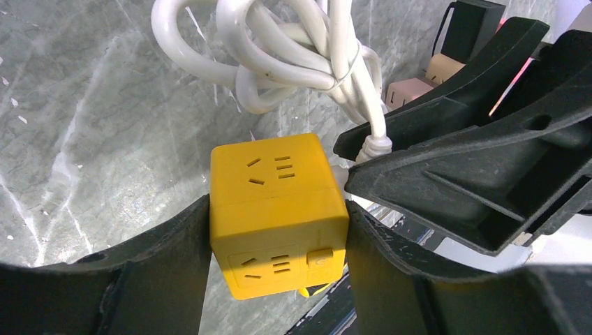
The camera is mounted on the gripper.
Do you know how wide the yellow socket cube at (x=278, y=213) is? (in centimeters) 5.6 centimeters
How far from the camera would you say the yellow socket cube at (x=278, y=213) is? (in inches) 4.9 inches
